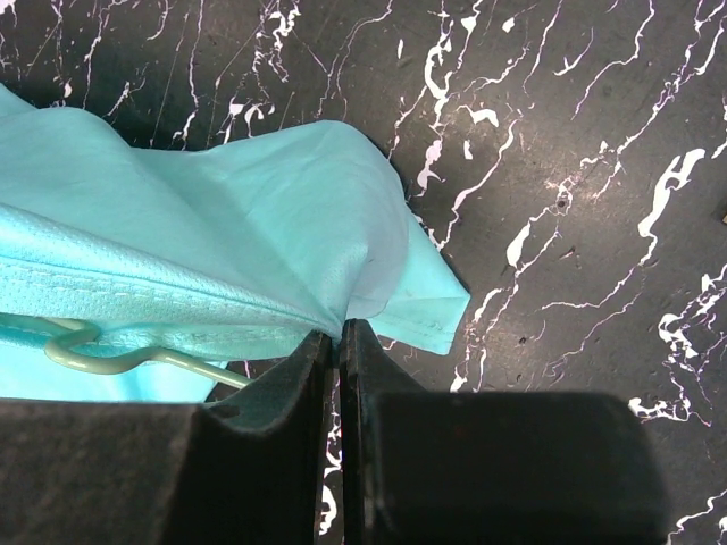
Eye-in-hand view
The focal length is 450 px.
> is the surface at [617, 148] behind the surface at [163, 372] depth-wise
a. No
b. Yes
a
> Where along the depth axis is the surface at [519, 167], counting from the camera?
a. 130 millimeters
b. 256 millimeters
c. 998 millimeters
d. 506 millimeters
b
> Roughly how far is the surface at [395, 410] from the surface at [473, 162] in the actual scene?
a. 377 millimeters
b. 242 millimeters
b
> Depth reading at the surface at [395, 410]?
a. 40 millimeters
b. 118 millimeters
c. 69 millimeters
a
> camera to the surface at [473, 162] distance pls
a. 536 millimeters
b. 261 millimeters
b
> What's the distance from my viewpoint to the surface at [335, 108]?
a. 402 millimeters
b. 269 millimeters
c. 180 millimeters
b
> distance camera the surface at [67, 85]
a. 142 millimeters
b. 207 millimeters
c. 301 millimeters
d. 438 millimeters
c
> Give an estimate of the distance between the surface at [617, 148] and the surface at [163, 372].
a. 561 millimeters
b. 329 millimeters
c. 956 millimeters
d. 193 millimeters
b
